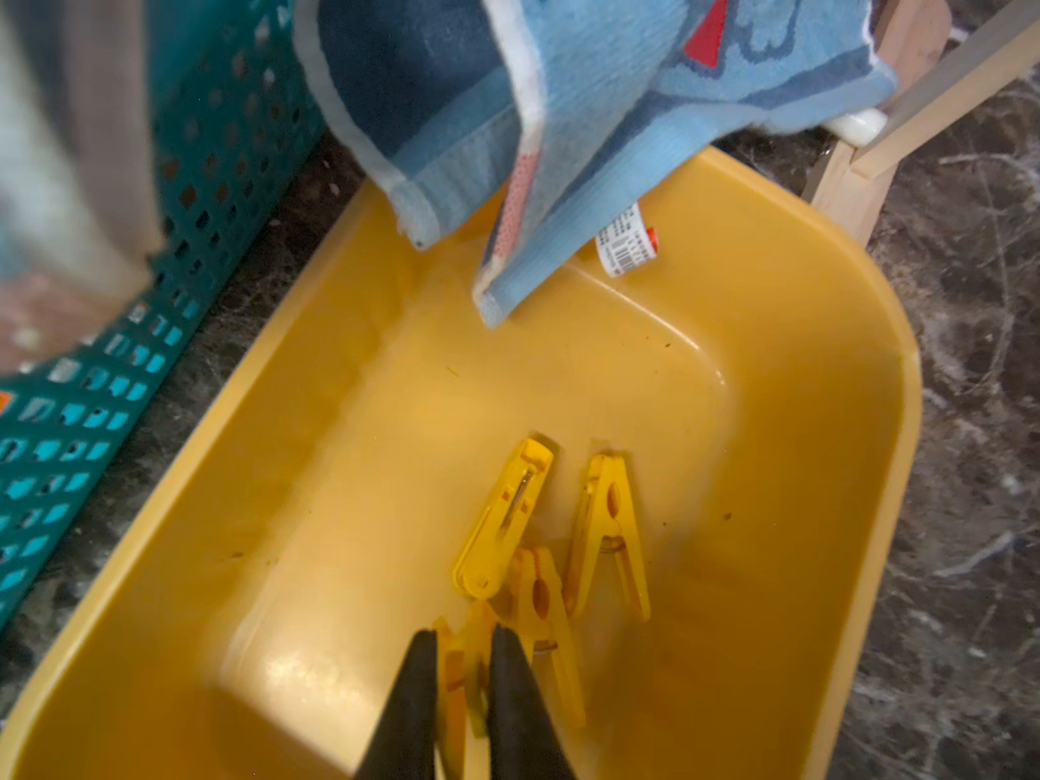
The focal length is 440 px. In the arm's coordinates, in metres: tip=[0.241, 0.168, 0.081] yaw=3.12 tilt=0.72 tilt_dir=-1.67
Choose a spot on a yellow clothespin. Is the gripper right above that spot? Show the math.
Yellow clothespin: at (485, 559)
Where the gripper would land: (462, 650)
Error right in the image ≈ 0.012 m
Error up in the image ≈ 0.013 m
Image right, in the arm's axes = (cos(yaw), sin(yaw)) = (cos(3.12), sin(3.12)) = (-1.000, 0.022)
Image up, in the arm's axes = (-sin(yaw), cos(yaw)) = (-0.022, -1.000)
Move = error right * image right + error up * image up = 0.012 * (-1.000, 0.022) + 0.013 * (-0.022, -1.000) = (-0.012, -0.013) m
New position = tip + move = (0.241, 0.168) + (-0.012, -0.013) = (0.229, 0.155) m
Length of the move = sqrt((-0.012)^2 + (-0.013)^2) = 0.018 m
Lined up (within 0.02 m)? 0.018 < 0.02, so yes
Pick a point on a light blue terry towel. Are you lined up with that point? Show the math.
Light blue terry towel: at (567, 99)
Where the gripper would land: (462, 650)
Error right in the image ≈ 0.017 m
Error up in the image ≈ 0.099 m
Image right, in the arm's axes = (cos(yaw), sin(yaw)) = (cos(3.12), sin(3.12)) = (-1.000, 0.022)
Image up, in the arm's axes = (-sin(yaw), cos(yaw)) = (-0.022, -1.000)
Move = error right * image right + error up * image up = 0.017 * (-1.000, 0.022) + 0.099 * (-0.022, -1.000) = (-0.019, -0.099) m
New position = tip + move = (0.241, 0.168) + (-0.019, -0.099) = (0.222, 0.069) m
Length of the move = sqrt((-0.019)^2 + (-0.099)^2) = 0.101 m
Lined up (within 0.02 m)? 0.101 >= 0.02, so no
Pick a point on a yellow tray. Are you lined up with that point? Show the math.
Yellow tray: at (732, 364)
Where the gripper would land: (462, 650)
Error right in the image ≈ 0.110 m
Error up in the image ≈ 0.083 m
Image right, in the arm's axes = (cos(yaw), sin(yaw)) = (cos(3.12), sin(3.12)) = (-1.000, 0.022)
Image up, in the arm's axes = (-sin(yaw), cos(yaw)) = (-0.022, -1.000)
Move = error right * image right + error up * image up = 0.110 * (-1.000, 0.022) + 0.083 * (-0.022, -1.000) = (-0.112, -0.081) m
New position = tip + move = (0.241, 0.168) + (-0.112, -0.081) = (0.129, 0.087) m
Length of the move = sqrt((-0.112)^2 + (-0.081)^2) = 0.138 m
Lined up (within 0.02 m)? 0.138 >= 0.02, so no
